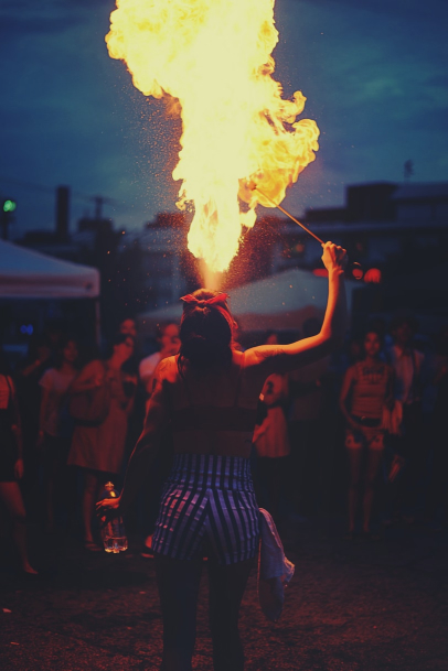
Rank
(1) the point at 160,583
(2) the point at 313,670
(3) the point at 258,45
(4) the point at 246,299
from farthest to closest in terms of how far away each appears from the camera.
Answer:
(4) the point at 246,299
(3) the point at 258,45
(2) the point at 313,670
(1) the point at 160,583

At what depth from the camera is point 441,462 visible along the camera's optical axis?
25.3 feet

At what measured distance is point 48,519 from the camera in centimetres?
725

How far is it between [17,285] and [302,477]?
170 inches

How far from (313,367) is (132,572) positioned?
311 centimetres

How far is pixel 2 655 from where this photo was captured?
4199mm

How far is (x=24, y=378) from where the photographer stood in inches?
314

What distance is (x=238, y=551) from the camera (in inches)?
112

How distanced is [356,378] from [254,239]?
1.73 metres

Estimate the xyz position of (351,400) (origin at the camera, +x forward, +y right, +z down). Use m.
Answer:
(7.39, 1.25, 0.64)

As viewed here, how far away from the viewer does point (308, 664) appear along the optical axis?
4.18 meters

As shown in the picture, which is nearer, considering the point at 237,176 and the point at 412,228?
the point at 237,176

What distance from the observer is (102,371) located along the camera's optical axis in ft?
22.7

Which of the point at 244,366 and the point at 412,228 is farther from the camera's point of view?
the point at 412,228

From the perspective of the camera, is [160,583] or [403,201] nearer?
[160,583]

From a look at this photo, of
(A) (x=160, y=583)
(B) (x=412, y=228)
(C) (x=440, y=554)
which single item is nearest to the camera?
(A) (x=160, y=583)

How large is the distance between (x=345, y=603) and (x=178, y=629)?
9.02ft

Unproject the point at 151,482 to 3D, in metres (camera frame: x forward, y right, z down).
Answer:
(6.39, -0.61, 1.24)

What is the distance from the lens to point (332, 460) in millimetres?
8664

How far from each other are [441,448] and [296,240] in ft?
16.4

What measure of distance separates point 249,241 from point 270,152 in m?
2.33

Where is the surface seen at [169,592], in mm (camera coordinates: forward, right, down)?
(2814, -203, 956)

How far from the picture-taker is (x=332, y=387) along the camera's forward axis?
8.38m
